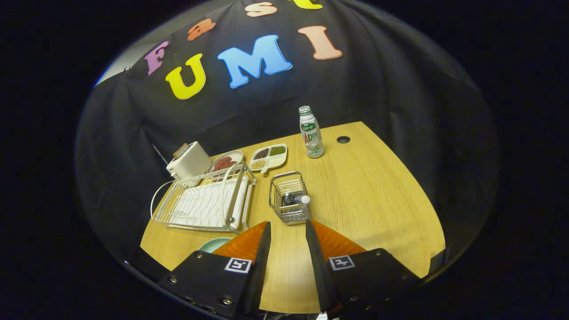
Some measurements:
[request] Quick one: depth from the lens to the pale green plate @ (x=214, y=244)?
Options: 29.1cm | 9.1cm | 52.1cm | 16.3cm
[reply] 29.1cm
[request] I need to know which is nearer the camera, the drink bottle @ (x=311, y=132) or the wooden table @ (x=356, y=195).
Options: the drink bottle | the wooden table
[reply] the wooden table
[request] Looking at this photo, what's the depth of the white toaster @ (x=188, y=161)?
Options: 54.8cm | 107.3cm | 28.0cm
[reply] 54.8cm
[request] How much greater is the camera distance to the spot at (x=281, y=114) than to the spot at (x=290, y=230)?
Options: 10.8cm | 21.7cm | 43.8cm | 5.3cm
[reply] 43.8cm
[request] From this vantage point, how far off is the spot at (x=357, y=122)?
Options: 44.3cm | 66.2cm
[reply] 66.2cm
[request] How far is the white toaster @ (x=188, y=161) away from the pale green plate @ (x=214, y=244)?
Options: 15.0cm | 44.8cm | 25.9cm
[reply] 44.8cm
